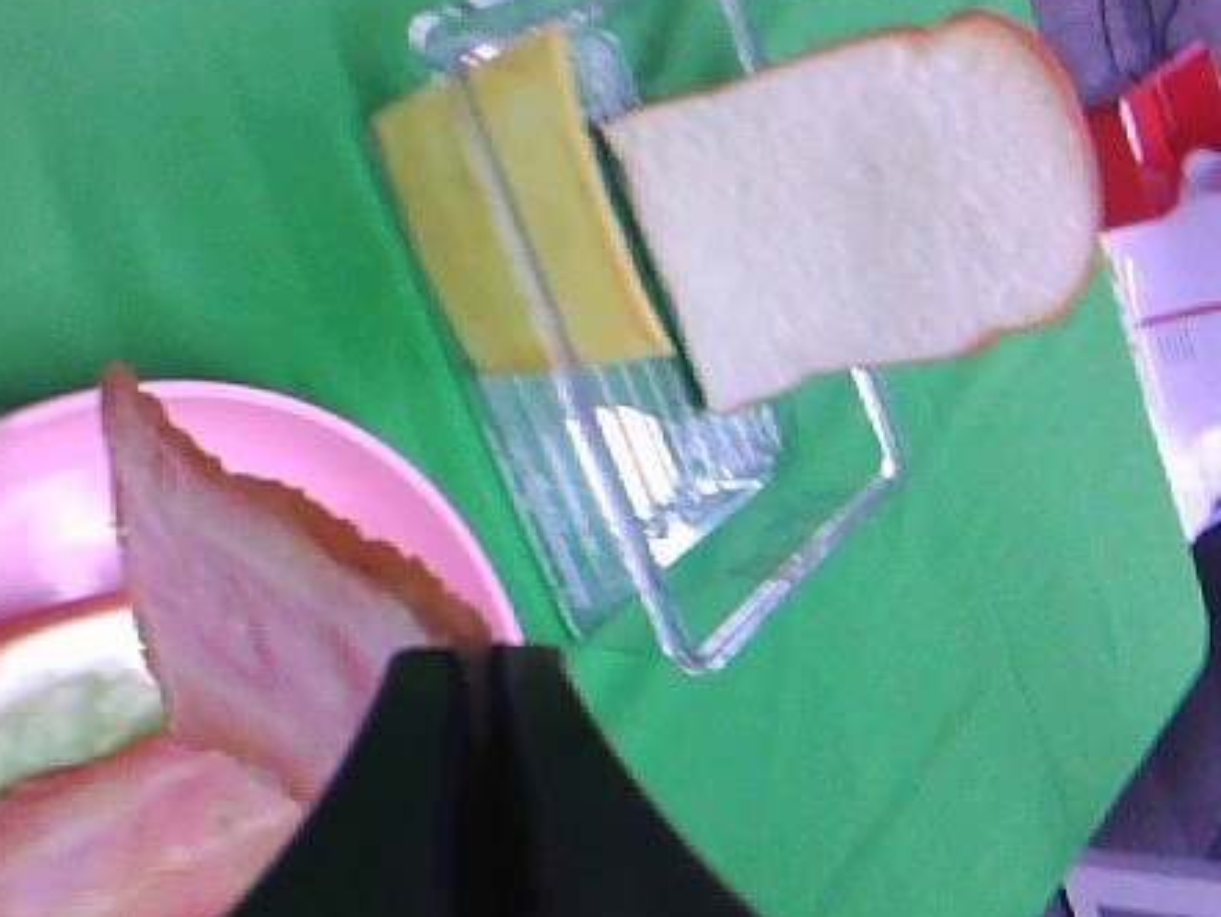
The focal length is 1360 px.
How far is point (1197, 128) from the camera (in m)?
1.870
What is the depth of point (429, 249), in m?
0.388
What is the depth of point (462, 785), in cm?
9.7
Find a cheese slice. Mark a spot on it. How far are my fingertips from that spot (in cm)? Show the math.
Where the fingertips would meet: at (463, 745), depth ≈ 12.1 cm
Cheese slice: at (509, 219), depth ≈ 35.5 cm
Forward = object depth - fingertip depth = 35.5 - 12.1 = 23.4 cm
Right of the fingertips ≈ 1.2 cm
Down from the fingertips ≈ -7.6 cm
Distance = sqrt(forward^2 + right^2 + down^2) = sqrt(23.4^2 + 1.2^2 + (-7.6)^2) = 24.6 cm
